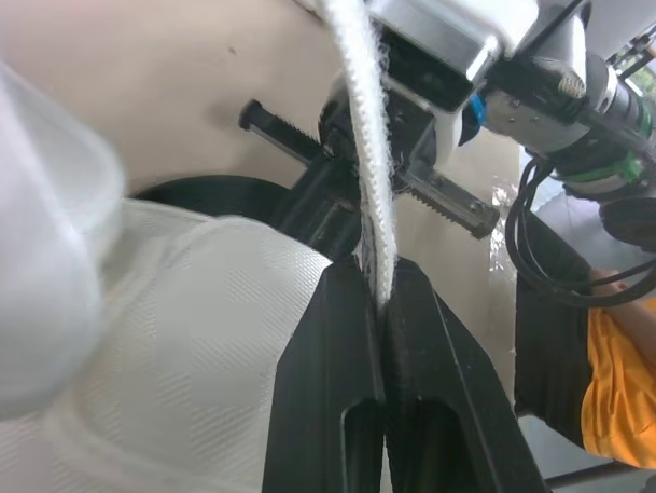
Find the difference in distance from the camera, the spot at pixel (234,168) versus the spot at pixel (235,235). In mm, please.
approx. 85 millimeters
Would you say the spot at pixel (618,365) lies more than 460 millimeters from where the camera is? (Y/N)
Y
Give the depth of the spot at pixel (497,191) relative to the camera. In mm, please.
approx. 389 millimeters
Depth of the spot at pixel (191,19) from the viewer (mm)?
approx. 270 millimeters
